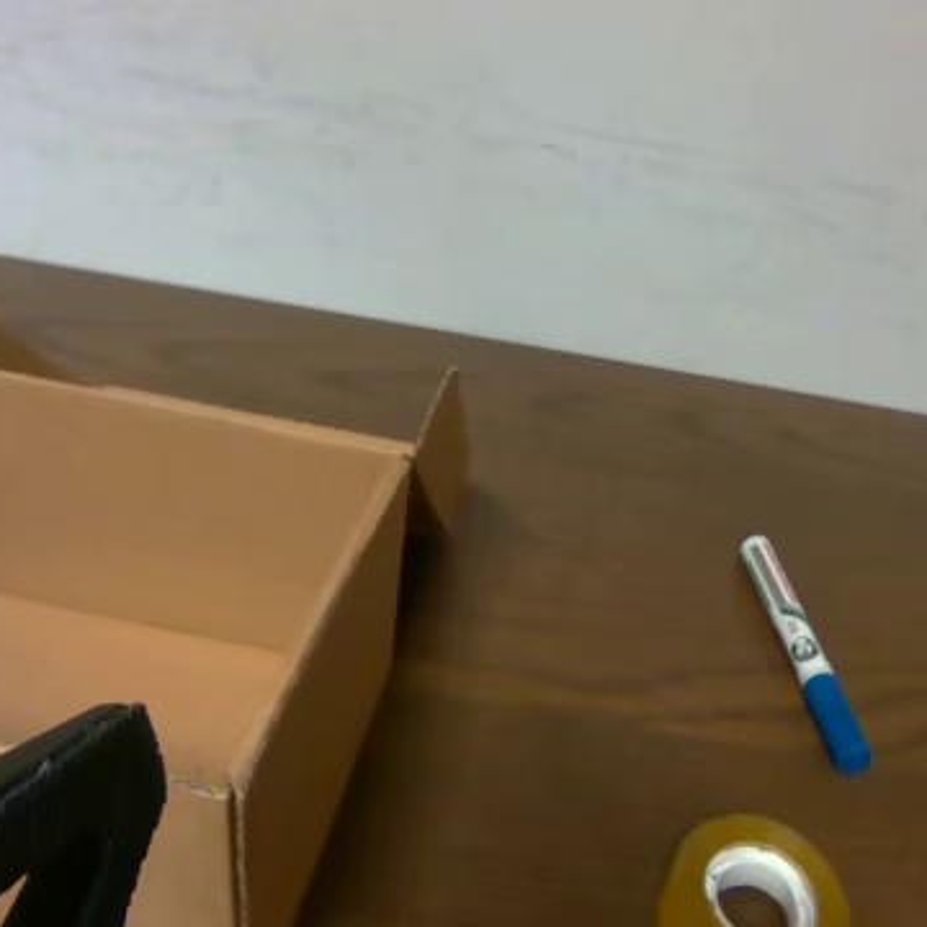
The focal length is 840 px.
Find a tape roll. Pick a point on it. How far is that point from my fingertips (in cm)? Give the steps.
Where the fingertips would meet: at (552, 767), depth ~ 9.5 cm
Tape roll: at (742, 851), depth ~ 26.5 cm
Ahead = object depth - fingertip depth = 26.5 - 9.5 = 17.0 cm
Right of the fingertips ~ 6.0 cm
Down from the fingertips ~ 9.0 cm
Total distance = sqrt(ahead**2 + right**2 + down**2) = sqrt(17.0**2 + 6.0**2 + 9.0**2) = 20.1 cm
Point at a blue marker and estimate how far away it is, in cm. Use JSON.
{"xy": [822, 691], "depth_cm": 33.7}
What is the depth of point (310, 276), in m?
0.60
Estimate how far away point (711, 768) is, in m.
0.31
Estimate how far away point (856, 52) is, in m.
0.51
